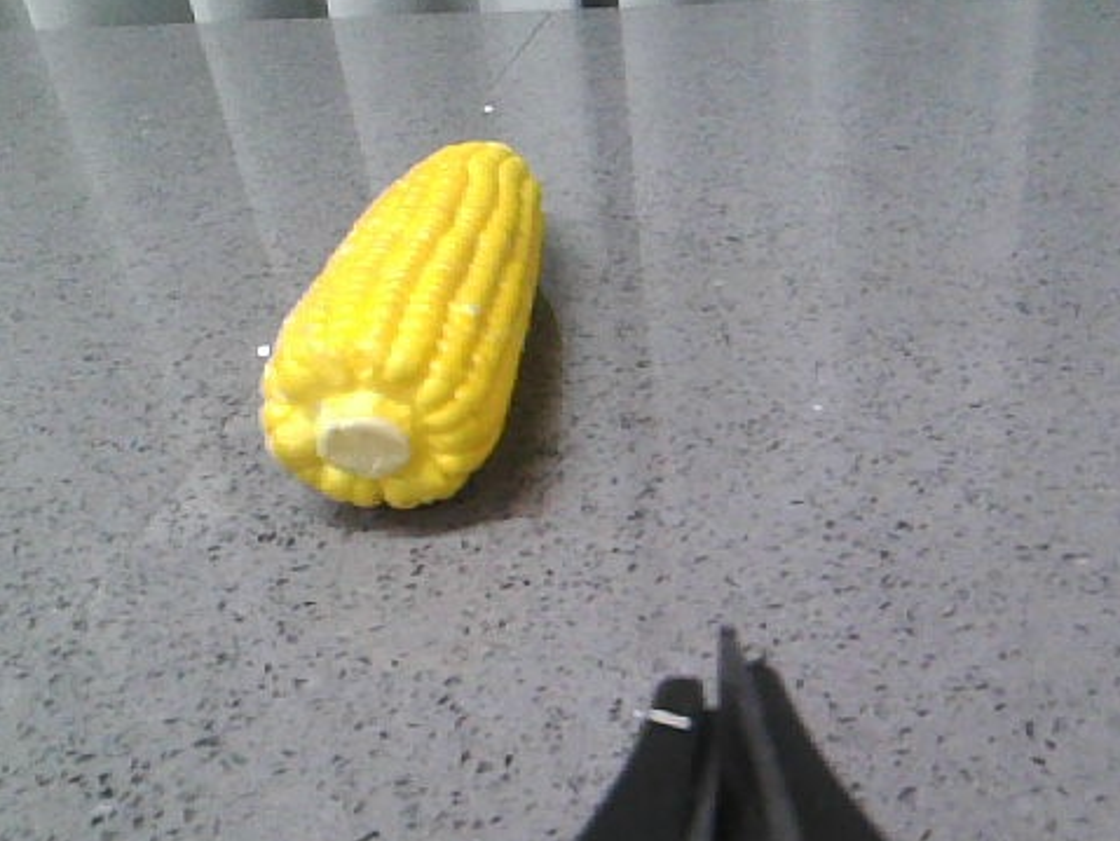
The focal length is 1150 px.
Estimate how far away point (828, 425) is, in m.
0.278
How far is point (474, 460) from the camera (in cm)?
24.5
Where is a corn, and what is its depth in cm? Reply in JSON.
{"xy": [408, 324], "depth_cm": 23.6}
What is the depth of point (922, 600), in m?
0.222
